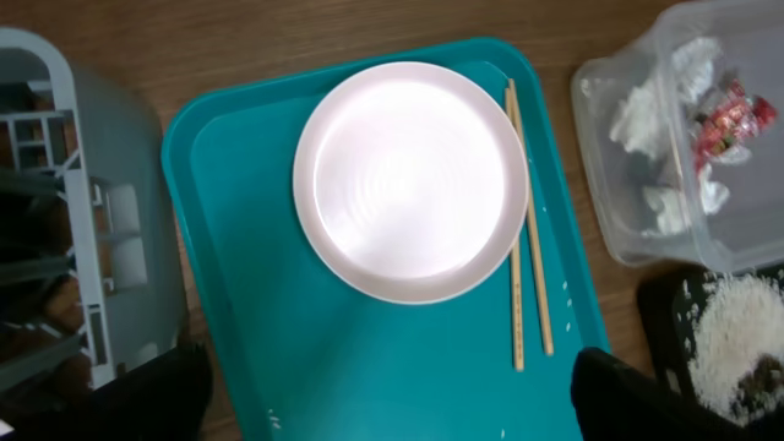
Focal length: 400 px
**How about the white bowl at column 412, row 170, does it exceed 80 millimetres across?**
yep

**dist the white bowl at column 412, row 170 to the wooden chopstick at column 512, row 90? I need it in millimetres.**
117 millimetres

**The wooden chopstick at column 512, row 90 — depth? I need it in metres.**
0.343 metres

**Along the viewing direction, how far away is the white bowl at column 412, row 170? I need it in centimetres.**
32.0 centimetres

